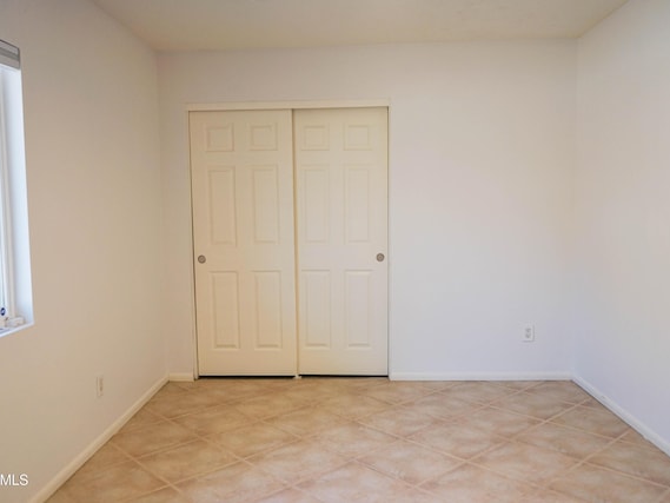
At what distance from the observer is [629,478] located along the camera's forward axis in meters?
2.52

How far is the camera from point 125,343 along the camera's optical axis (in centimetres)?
323

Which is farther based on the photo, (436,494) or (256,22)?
(256,22)

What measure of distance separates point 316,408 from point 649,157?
2.46 m

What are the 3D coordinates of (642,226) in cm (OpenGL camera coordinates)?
(173, 14, -296)

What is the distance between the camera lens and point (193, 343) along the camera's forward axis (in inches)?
156

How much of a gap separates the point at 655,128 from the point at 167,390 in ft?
11.5

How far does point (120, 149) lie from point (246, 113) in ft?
3.36

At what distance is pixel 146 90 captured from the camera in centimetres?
361

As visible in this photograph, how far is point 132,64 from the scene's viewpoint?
11.0ft

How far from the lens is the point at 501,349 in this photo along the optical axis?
3.91 meters

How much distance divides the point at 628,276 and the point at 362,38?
2291mm

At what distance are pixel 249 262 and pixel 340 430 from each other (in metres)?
1.50

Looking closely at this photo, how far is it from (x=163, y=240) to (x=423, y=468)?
8.07 ft

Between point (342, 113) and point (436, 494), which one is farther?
point (342, 113)

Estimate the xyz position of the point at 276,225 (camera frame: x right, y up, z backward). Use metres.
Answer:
(-0.45, 0.20, -3.92)

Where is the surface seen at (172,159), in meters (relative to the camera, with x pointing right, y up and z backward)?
(-1.23, 0.69, -3.86)

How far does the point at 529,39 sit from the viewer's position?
12.2ft

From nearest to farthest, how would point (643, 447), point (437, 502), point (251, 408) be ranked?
point (437, 502) → point (643, 447) → point (251, 408)

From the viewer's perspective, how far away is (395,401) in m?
3.52

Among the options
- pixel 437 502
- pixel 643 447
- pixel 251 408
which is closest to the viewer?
pixel 437 502

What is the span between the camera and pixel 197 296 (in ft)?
13.1

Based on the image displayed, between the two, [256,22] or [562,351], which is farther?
[562,351]
